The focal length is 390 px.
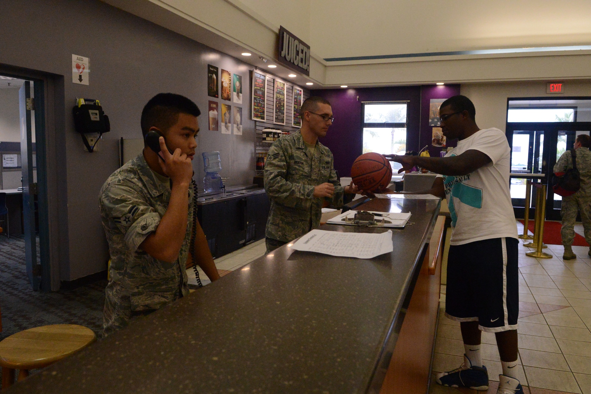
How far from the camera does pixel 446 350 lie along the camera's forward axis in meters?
3.23

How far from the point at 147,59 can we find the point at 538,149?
918 centimetres

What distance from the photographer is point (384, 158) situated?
253 centimetres

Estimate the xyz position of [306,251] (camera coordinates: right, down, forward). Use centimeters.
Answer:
(4, 21, 151)

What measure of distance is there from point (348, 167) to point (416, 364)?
891 cm

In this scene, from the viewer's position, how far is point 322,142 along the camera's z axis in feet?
34.5

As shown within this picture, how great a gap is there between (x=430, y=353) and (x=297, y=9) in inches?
336

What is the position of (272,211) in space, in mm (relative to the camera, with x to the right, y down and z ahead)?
(-166, 106, 2820)

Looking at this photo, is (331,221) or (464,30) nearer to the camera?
(331,221)

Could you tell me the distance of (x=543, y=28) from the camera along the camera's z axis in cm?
897

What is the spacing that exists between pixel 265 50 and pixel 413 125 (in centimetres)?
475

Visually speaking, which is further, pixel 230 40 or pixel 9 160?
pixel 9 160

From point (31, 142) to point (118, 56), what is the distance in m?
1.38

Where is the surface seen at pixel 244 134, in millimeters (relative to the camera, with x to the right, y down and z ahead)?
(-959, -1185, 7461)

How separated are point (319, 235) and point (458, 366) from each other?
78.8 inches

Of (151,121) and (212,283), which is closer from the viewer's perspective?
(212,283)

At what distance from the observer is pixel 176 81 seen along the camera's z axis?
5605 mm

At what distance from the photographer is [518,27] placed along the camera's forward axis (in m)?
9.06

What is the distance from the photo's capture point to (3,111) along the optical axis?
10609 mm

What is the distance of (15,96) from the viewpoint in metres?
10.8

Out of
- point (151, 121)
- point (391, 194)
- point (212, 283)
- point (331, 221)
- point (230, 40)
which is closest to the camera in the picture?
point (212, 283)

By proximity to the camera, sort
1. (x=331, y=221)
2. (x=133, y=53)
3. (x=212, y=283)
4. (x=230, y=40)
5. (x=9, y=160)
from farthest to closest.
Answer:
(x=9, y=160)
(x=230, y=40)
(x=133, y=53)
(x=331, y=221)
(x=212, y=283)

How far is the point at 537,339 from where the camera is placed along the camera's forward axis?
344 cm
